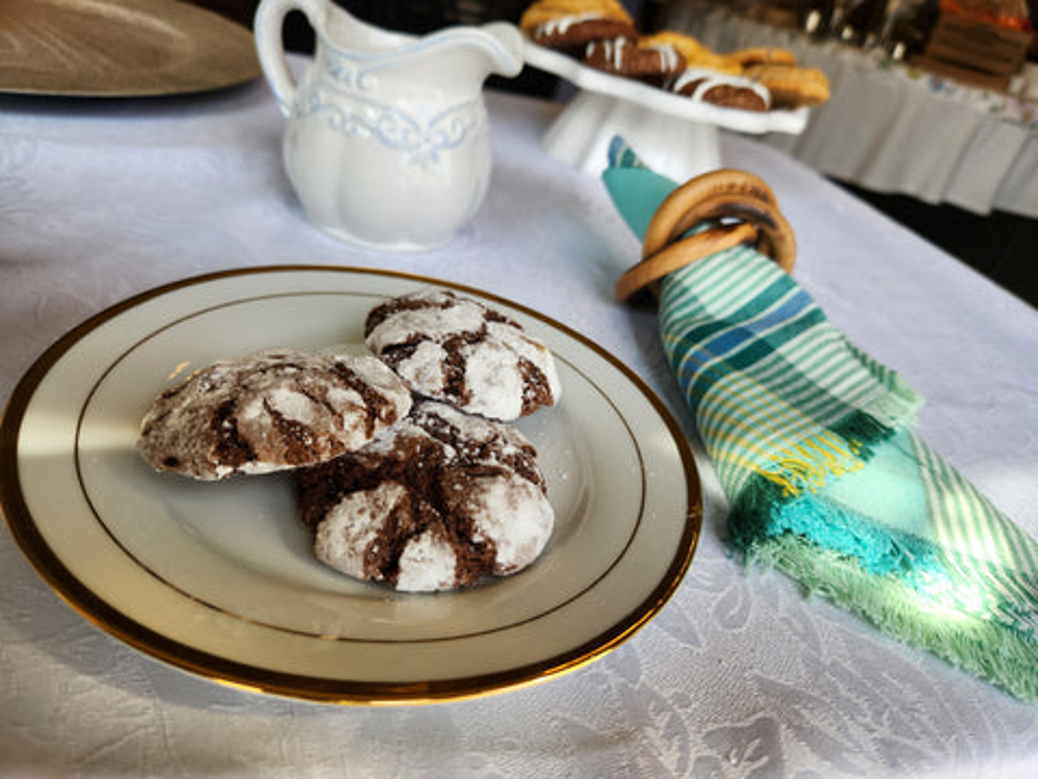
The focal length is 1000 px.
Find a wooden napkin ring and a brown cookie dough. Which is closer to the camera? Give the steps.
Wooden napkin ring: pixel (729, 228), depth ≈ 32.0 cm
Brown cookie dough: pixel (271, 414), depth ≈ 21.8 cm
Comparison: 21.8 < 32.0
Closer: brown cookie dough
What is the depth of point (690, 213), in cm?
31.7
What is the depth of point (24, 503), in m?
0.20
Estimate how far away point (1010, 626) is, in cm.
22.8
